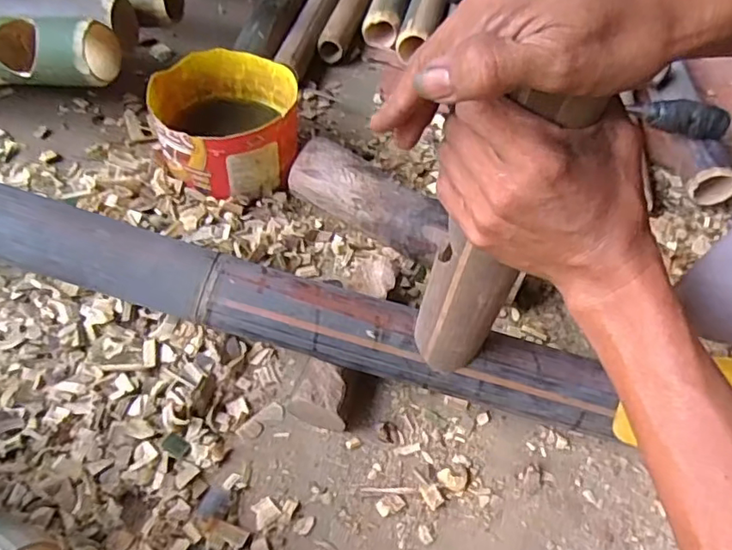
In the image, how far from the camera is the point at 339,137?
71.0 cm

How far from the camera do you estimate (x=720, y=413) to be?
242mm

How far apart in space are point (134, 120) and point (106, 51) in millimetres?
110

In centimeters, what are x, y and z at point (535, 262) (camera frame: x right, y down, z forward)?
(8.8, -0.6, 29.6)

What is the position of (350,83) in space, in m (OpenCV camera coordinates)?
(-0.020, -0.260, 0.777)

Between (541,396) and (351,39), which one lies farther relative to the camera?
(351,39)

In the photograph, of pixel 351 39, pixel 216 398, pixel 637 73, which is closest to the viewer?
pixel 637 73

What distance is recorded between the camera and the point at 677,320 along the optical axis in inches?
10.31

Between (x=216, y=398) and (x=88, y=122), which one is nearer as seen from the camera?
(x=216, y=398)

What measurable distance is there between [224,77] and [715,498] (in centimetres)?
60.4

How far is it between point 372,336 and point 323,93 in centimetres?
41.6

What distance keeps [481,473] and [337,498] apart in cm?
12.1

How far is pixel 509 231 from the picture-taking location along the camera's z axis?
28.3 cm

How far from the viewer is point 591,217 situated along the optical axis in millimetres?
269

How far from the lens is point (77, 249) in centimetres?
44.6

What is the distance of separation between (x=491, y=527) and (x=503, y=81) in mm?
359

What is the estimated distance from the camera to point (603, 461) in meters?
0.486

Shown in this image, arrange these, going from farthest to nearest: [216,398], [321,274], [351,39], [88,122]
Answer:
1. [351,39]
2. [88,122]
3. [321,274]
4. [216,398]

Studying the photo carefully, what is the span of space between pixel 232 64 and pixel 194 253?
285mm

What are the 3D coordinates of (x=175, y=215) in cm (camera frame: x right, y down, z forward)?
(-19.6, -6.1, 58.8)

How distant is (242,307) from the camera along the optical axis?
17.67 inches

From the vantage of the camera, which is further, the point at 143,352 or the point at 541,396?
the point at 143,352

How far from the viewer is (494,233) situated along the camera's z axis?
0.942 ft
